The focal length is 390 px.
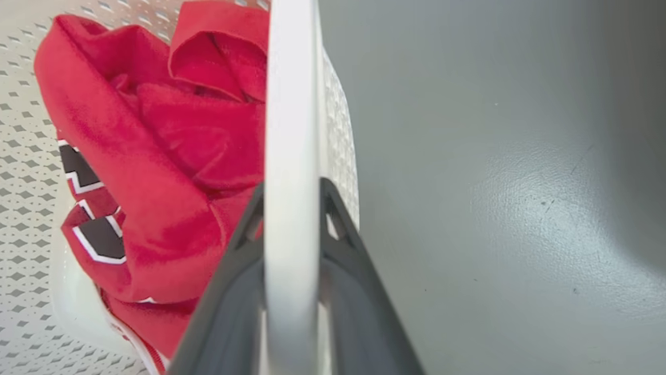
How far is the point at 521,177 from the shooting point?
225 mm

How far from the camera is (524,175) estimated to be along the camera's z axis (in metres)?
0.225

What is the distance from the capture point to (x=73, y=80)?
154 mm

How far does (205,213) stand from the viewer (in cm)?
15.7

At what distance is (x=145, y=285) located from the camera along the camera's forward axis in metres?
0.164

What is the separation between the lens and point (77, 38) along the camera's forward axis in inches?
6.39

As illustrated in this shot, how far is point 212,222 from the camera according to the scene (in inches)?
6.25

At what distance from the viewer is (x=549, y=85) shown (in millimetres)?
223
